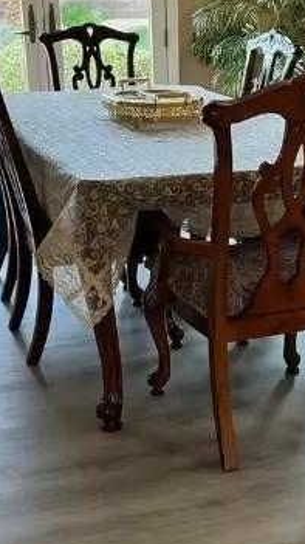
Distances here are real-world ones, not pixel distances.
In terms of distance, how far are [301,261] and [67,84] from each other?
391 centimetres

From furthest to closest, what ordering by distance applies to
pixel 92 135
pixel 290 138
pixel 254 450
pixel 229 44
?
pixel 229 44
pixel 92 135
pixel 254 450
pixel 290 138

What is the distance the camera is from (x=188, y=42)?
230 inches

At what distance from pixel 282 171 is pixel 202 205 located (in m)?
0.31

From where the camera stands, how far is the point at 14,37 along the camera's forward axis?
5.58 m

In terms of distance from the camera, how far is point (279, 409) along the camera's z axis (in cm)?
261

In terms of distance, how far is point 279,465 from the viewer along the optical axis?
230 cm

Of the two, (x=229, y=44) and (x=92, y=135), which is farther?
(x=229, y=44)

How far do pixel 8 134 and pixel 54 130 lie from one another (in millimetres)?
356

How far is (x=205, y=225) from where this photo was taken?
2853 millimetres

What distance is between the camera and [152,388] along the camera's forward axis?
9.03ft

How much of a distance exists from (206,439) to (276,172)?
827mm

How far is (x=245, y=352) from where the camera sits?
3.04 metres

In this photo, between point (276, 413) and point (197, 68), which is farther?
point (197, 68)

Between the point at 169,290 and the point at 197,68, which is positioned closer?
the point at 169,290

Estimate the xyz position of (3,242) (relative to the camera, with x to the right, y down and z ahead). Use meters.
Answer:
(-0.64, -0.13, 3.81)

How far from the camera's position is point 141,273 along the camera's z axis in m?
3.82

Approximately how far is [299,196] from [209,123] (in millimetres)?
348

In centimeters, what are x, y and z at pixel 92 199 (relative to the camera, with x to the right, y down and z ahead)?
(-15, -18, 219)

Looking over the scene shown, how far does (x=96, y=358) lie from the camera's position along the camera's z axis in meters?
3.04

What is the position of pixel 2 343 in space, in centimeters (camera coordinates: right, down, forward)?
(-54, 26, 316)

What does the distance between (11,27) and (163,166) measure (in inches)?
142

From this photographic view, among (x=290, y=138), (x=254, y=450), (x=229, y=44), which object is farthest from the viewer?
(x=229, y=44)
